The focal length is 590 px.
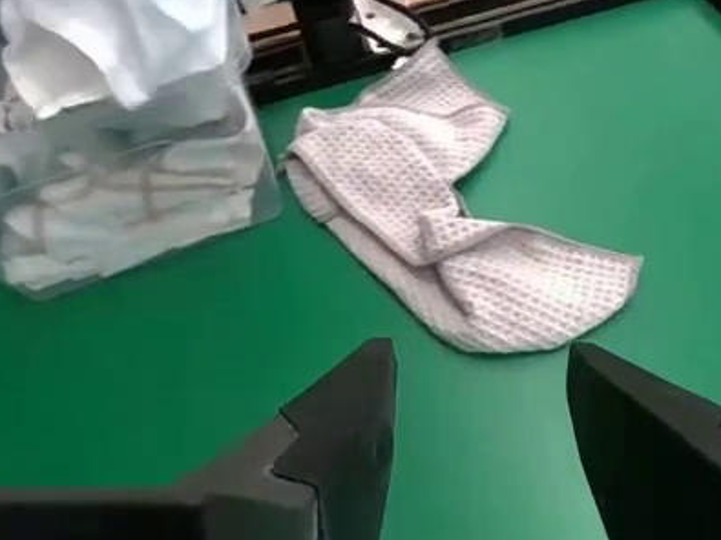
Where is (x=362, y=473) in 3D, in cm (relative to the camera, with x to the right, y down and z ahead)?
(0.1, 2.7, 8.0)

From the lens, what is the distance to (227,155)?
0.428 meters

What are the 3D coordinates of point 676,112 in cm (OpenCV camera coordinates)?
(26.1, -13.1, 45.7)

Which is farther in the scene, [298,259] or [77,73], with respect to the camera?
[298,259]

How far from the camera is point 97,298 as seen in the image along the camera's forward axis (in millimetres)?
479

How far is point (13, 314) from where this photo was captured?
1.607 feet

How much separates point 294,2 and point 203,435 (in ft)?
1.229

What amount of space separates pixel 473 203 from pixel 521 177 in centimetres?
4.4

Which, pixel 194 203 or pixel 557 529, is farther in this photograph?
pixel 194 203

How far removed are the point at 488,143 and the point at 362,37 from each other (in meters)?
0.180

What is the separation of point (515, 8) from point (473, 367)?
38.6cm

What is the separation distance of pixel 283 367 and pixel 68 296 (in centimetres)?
19.9

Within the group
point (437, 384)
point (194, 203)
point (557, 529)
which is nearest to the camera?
point (557, 529)

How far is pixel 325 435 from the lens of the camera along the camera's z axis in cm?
6.9

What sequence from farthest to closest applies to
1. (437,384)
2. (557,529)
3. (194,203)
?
(194,203), (437,384), (557,529)

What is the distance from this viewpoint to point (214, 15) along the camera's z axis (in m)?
0.346

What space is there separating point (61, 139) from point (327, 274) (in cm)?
18.8

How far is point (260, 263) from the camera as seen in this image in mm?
463

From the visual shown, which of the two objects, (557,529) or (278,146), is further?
(278,146)

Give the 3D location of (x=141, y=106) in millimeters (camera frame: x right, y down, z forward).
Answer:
(-130, -99, 370)

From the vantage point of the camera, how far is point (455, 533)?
1.043ft

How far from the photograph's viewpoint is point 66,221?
17.00 inches

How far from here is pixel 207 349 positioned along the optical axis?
1.402 feet
